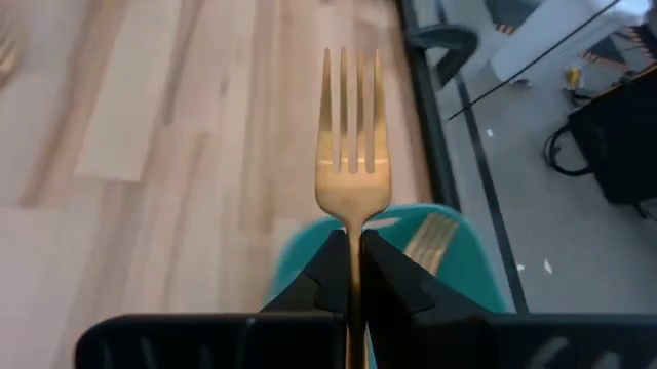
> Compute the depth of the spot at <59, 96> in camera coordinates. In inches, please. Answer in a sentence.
The distance between the lens and the spot at <59, 96> is 9.7 in.
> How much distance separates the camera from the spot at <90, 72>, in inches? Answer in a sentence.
The spot at <90, 72> appears at a camera distance of 10.3 in.
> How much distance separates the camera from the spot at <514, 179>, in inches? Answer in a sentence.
Relative to the camera, the spot at <514, 179> sits at a depth of 63.5 in.
